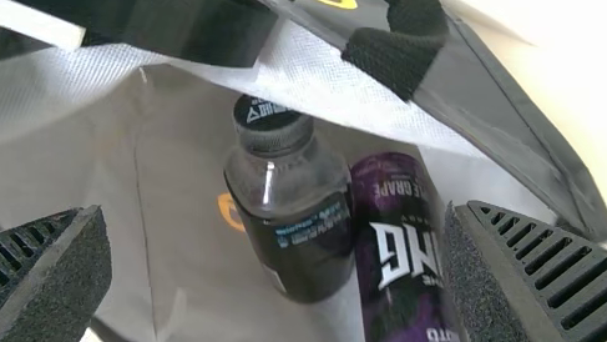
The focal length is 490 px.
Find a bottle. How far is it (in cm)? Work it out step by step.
Location: (289, 184)
Edges: (239, 215), (348, 171)
Size in pixels = √((348 - 239)² + (215 - 171)²) = 118 px
Physical size ≈ 6.7 cm
Distance = focal length · physical size / size in pixels = 490 · 6.7 / 118 = 27.8 cm
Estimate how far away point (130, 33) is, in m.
0.143
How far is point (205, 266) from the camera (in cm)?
37.0
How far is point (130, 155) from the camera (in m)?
0.413
